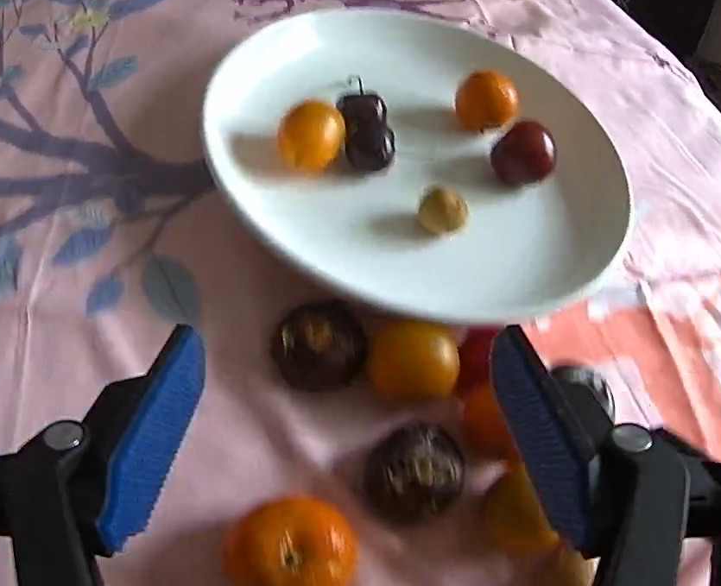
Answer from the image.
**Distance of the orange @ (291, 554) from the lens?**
15.8 cm.

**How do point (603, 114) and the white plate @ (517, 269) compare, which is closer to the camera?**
The white plate @ (517, 269).

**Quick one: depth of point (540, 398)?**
9.5 cm.

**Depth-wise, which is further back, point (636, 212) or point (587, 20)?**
Point (587, 20).

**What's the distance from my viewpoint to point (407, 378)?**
21.0 cm.

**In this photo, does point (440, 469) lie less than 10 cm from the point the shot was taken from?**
No.

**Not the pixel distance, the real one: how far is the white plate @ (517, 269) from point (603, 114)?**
20.5 cm.

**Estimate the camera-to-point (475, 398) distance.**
20.9 cm.

